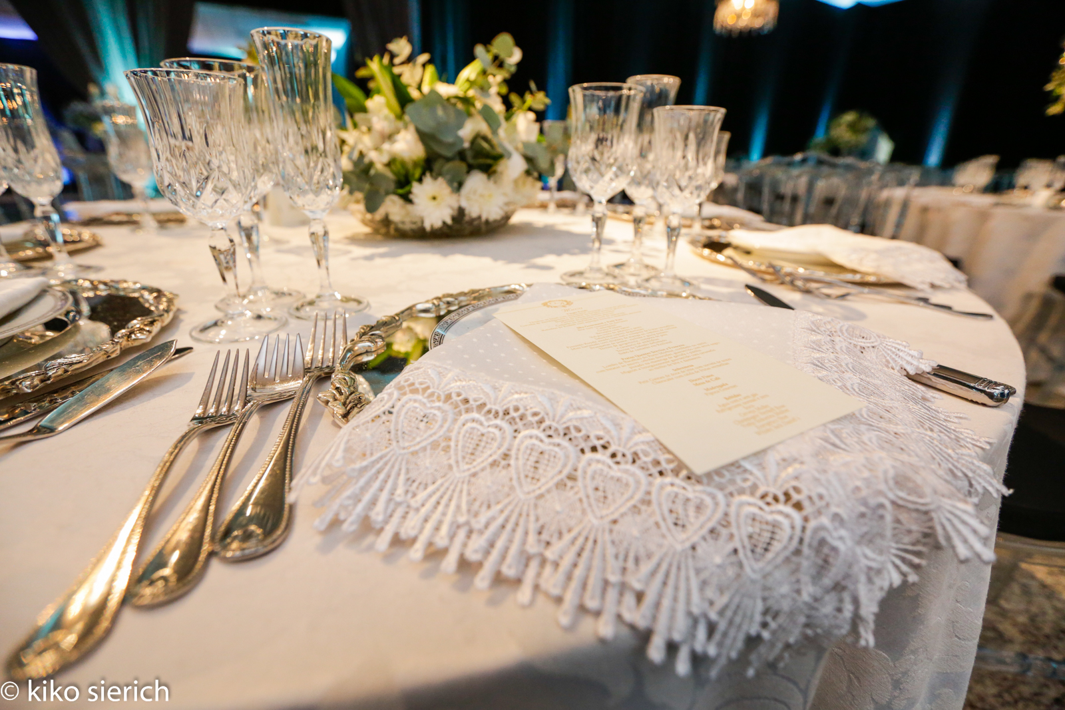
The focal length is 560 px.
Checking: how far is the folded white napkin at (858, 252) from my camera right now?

62.6 cm

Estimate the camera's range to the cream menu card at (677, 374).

30.6 cm

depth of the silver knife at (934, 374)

36.6 cm

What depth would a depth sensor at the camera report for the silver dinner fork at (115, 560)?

23.1 cm

